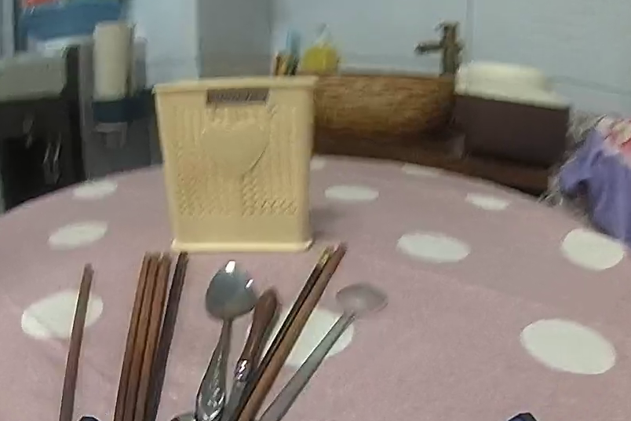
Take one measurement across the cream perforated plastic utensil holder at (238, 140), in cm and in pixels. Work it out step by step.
Physical size ≈ 13.2 cm
Edge pixels: (164, 164), (309, 164)
Size in the image = 309 - 164 = 145 px
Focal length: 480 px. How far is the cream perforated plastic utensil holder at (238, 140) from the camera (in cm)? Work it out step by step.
Distance from the camera = focal length * physical size / size in the image = 480 * 13.2 / 145 = 43.7 cm
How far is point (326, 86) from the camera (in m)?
0.961
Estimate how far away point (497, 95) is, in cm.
77.8
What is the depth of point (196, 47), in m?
1.050
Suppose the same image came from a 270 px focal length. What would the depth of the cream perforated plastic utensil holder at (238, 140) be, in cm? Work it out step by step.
Distance from the camera = focal length * physical size / size in the image = 270 * 13.2 / 145 = 24.6 cm
